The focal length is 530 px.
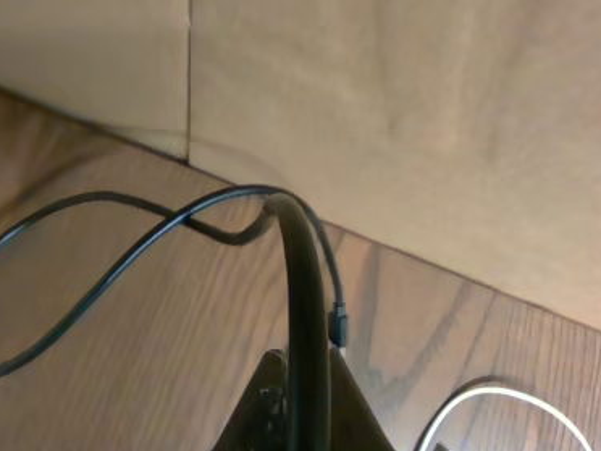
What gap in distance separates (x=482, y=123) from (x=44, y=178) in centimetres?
23.1

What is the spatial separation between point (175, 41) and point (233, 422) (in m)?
0.15

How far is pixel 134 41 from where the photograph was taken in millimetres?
193

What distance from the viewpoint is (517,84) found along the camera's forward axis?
0.14 meters

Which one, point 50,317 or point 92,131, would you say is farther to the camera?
point 92,131

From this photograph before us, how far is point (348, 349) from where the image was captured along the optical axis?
30.2 centimetres

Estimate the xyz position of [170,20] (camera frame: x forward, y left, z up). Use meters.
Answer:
(0.172, 0.044, 0.069)

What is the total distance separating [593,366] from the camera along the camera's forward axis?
33.4 cm

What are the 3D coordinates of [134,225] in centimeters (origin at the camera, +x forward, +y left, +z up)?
(29.0, 9.2, 0.0)

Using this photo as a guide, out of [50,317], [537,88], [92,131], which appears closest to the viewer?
[537,88]

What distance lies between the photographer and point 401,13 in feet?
0.44

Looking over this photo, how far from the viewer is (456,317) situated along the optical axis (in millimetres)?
320

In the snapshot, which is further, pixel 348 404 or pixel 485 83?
pixel 485 83

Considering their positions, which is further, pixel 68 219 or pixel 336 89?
pixel 68 219

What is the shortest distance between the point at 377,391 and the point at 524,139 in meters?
0.18

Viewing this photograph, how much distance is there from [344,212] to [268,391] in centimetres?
21.5

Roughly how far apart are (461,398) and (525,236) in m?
0.12

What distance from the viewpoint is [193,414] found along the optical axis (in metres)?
0.28

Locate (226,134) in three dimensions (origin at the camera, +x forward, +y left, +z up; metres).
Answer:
(0.244, 0.034, 0.042)

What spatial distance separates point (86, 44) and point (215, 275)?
13.9 cm

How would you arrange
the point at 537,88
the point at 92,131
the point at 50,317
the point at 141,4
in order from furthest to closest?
the point at 92,131
the point at 50,317
the point at 141,4
the point at 537,88

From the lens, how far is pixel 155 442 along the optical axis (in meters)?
0.27

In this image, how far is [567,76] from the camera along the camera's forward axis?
13.5 centimetres
